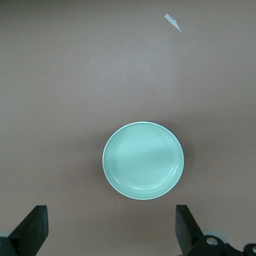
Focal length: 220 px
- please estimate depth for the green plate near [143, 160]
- Around 21.6 inches
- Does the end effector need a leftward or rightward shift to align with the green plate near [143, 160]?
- Right
